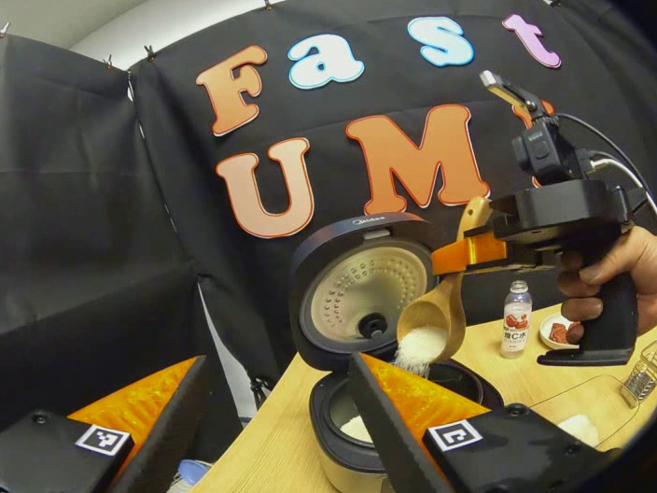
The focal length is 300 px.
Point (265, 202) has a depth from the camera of 902 mm.
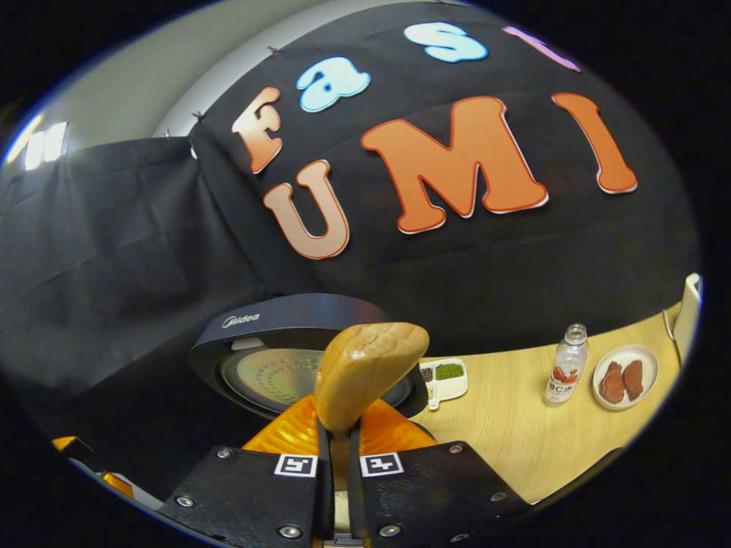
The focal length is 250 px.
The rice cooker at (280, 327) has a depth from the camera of 126 mm.
